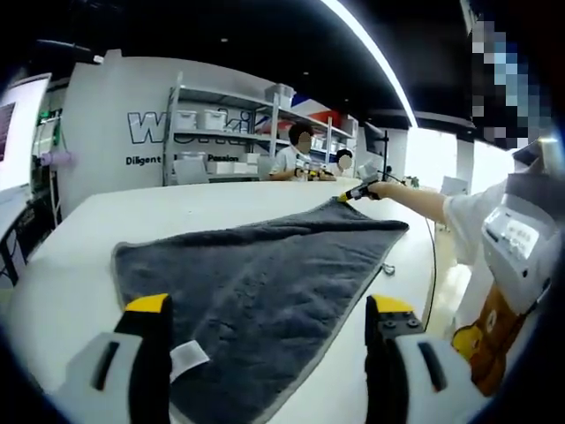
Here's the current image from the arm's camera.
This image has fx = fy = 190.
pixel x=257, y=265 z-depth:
0.284 meters
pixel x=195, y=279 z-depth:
0.228 meters
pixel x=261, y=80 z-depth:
2.876 meters
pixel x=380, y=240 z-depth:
0.418 meters
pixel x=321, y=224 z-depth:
0.463 meters
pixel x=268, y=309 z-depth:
0.193 meters
